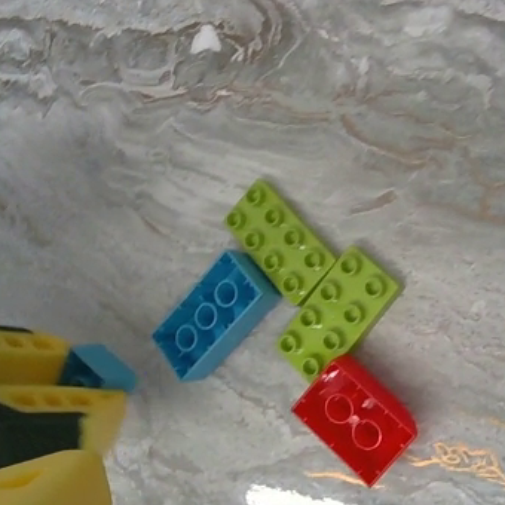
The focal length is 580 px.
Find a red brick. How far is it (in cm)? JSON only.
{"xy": [354, 421], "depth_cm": 25.0}
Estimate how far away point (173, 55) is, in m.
0.347
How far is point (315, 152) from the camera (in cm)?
29.8
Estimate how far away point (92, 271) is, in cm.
35.2
